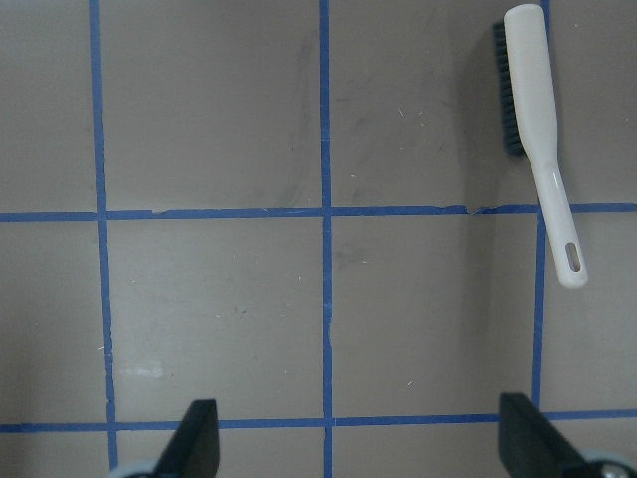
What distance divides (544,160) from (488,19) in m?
0.167

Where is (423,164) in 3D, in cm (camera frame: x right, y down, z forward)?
(11.3, -8.2, 50.2)

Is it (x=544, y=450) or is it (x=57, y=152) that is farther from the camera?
(x=57, y=152)

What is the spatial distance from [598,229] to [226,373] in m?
0.446

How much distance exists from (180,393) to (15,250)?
239 mm

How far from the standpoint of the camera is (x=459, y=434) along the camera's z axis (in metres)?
0.532

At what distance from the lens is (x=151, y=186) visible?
0.498 metres

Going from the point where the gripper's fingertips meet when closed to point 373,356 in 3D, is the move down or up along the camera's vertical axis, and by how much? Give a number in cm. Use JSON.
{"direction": "down", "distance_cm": 7.2}

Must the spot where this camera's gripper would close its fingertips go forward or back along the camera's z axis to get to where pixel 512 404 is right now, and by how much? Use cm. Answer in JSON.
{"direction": "back", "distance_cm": 2.4}

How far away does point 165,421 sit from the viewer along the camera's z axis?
52.4cm

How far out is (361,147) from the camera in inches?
19.63

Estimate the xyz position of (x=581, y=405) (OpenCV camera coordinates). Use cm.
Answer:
(30.3, 19.1, 53.1)

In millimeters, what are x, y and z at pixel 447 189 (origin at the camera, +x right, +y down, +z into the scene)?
(139, -56, 505)

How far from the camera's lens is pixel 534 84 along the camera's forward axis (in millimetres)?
447

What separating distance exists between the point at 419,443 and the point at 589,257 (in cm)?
28.6

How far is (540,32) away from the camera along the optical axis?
1.451ft

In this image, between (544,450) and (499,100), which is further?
(499,100)

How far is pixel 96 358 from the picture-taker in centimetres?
51.5

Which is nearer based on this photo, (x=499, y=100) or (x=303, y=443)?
(x=499, y=100)

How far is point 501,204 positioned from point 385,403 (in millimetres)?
258

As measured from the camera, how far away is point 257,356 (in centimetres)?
51.8

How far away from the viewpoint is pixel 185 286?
1.670 feet

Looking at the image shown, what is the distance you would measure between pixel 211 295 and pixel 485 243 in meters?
0.308

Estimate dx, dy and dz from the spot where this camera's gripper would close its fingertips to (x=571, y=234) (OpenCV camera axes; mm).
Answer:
(223, -64, 271)

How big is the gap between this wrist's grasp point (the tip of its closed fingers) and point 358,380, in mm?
378
